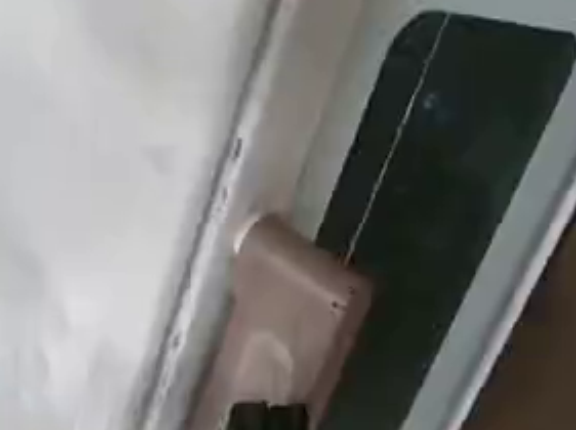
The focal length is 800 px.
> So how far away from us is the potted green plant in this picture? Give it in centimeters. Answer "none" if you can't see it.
none
> In three-dimensional space, how far apart are the point at (x=150, y=132) and the beige door handle at (x=290, y=322)? Give it in centimeters. Answer "none" if you can't see it.
4.4 cm.
